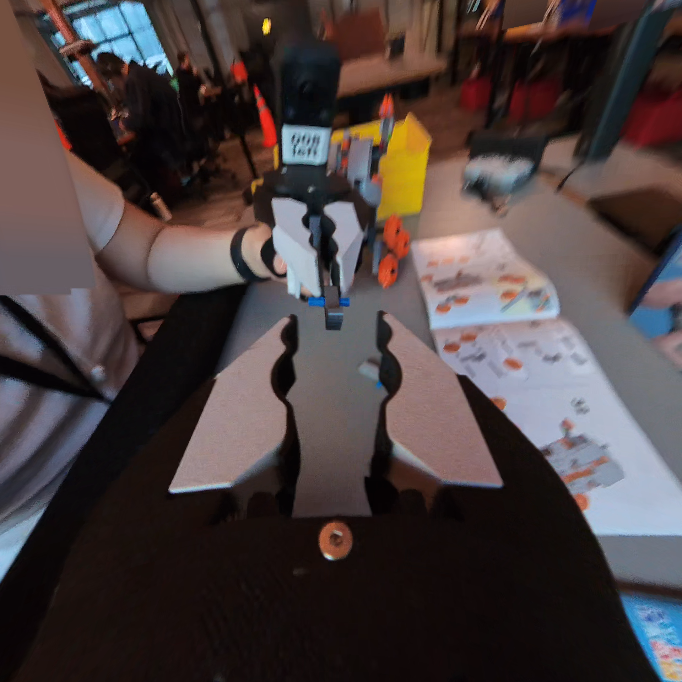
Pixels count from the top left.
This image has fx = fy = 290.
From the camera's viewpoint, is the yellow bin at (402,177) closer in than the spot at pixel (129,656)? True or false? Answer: false
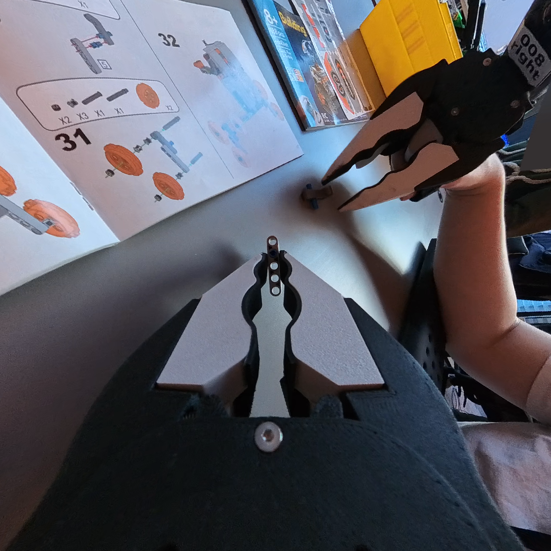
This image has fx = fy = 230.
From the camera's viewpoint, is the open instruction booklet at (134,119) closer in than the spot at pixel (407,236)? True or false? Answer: true
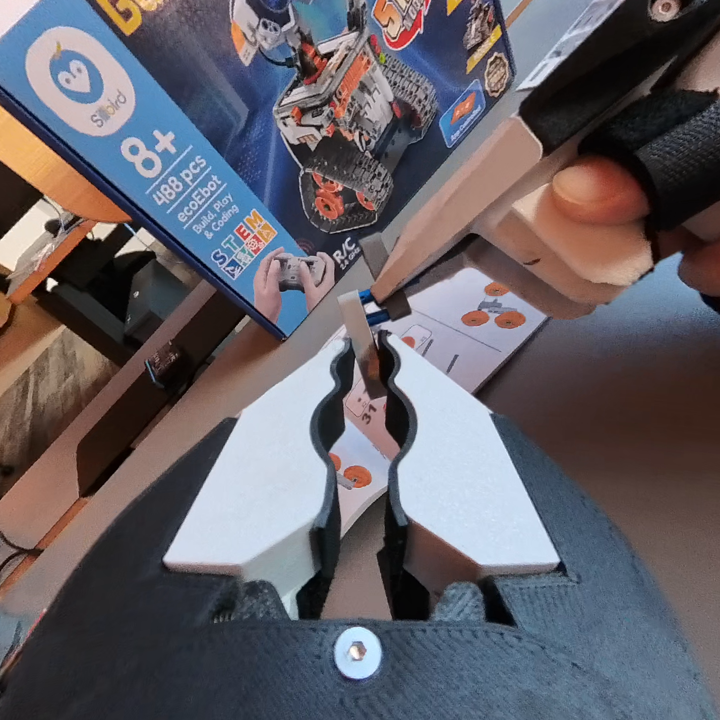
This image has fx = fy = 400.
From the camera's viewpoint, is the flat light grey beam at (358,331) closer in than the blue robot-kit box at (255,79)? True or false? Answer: true
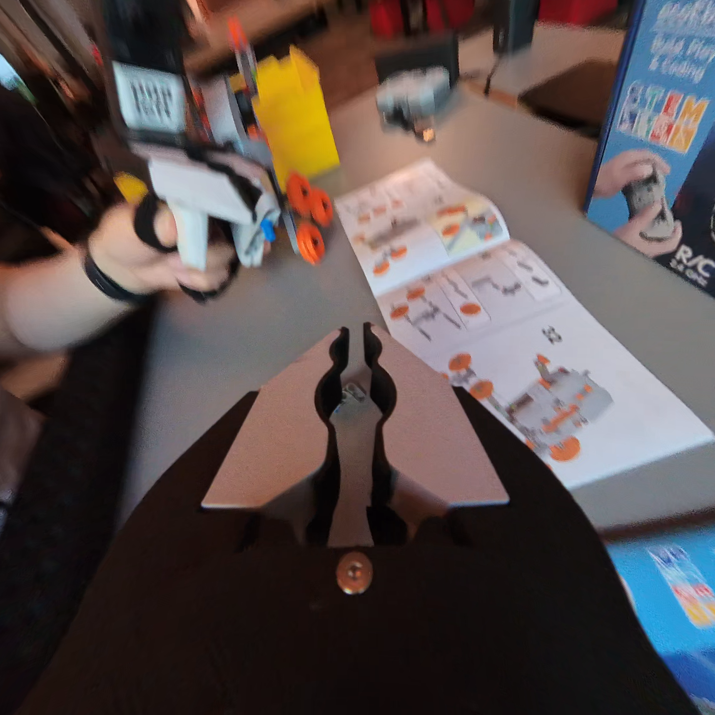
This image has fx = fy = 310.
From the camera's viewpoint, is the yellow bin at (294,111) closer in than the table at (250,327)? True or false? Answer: false
